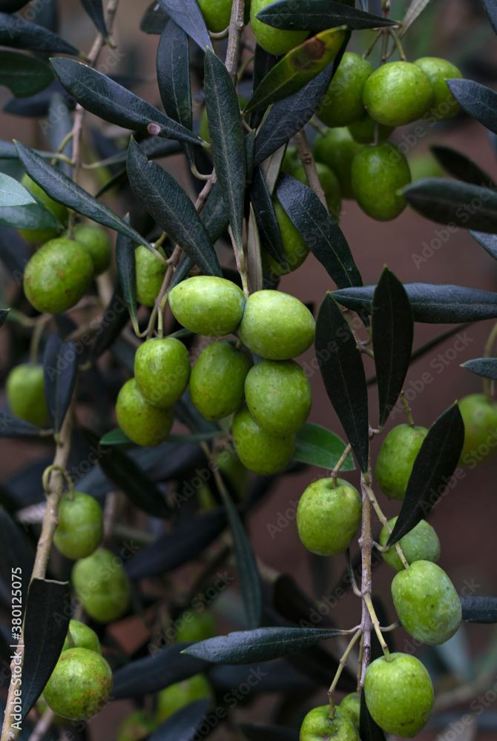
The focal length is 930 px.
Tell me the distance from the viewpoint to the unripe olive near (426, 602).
23.8 centimeters.
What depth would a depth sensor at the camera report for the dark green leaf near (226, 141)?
26.3 centimeters.
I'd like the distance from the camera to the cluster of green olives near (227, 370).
26.1 centimeters.
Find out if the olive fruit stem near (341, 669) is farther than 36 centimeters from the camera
No.
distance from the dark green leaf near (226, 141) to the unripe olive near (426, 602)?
13.7 centimeters.
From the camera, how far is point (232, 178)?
26.3 centimeters.
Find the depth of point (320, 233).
27.0 centimeters.
